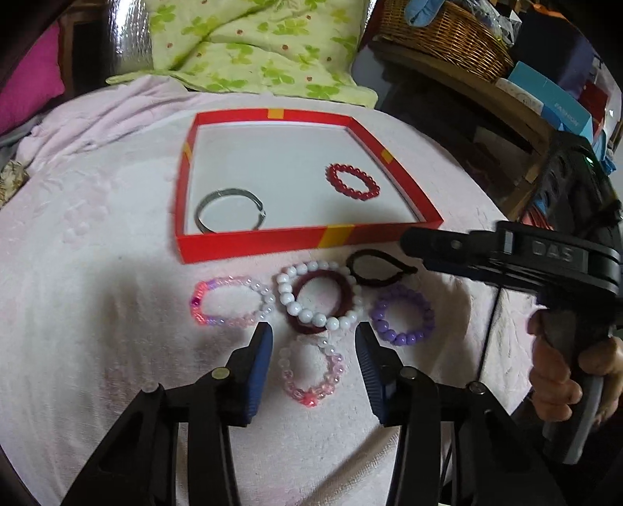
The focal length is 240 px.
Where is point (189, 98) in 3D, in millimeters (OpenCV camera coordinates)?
(-272, -377, 384)

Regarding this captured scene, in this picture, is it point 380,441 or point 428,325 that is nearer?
point 380,441

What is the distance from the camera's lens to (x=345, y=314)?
0.575 ft

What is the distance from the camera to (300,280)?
0.185 meters

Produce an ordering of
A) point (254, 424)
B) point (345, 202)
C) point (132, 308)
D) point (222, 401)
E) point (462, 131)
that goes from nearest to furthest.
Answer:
point (222, 401) → point (254, 424) → point (132, 308) → point (345, 202) → point (462, 131)

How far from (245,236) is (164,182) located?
0.493 ft

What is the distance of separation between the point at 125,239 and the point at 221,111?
246mm

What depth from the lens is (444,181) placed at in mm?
387

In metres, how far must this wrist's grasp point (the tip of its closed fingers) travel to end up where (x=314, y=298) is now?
0.052

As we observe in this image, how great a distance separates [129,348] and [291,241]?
151 mm

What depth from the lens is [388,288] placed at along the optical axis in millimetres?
201

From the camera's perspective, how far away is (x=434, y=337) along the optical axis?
18.3cm

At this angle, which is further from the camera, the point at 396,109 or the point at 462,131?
the point at 396,109

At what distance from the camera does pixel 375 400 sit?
0.074 meters

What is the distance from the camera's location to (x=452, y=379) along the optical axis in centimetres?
16.4

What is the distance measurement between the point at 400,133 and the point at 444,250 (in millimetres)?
502

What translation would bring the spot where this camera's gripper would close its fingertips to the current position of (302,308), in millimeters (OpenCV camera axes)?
(-6, -5, 42)

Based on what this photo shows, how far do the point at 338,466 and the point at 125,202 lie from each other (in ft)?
1.009

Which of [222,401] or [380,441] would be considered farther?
[380,441]

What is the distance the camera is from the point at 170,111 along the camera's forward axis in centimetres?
35.1

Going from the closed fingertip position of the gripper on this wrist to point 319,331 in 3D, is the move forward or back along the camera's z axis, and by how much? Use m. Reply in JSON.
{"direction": "forward", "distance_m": 0.035}

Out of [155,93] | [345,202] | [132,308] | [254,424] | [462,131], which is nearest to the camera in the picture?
[254,424]

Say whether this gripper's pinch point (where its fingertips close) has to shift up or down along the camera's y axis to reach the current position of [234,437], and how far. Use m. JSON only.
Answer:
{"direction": "down", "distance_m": 0.071}

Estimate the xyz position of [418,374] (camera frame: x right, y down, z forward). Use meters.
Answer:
(0.038, 0.038, 0.073)

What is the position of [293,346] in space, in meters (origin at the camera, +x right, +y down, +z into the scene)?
(-0.012, 0.054, 0.157)

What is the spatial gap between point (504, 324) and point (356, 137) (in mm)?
363

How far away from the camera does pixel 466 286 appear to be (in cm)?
22.6
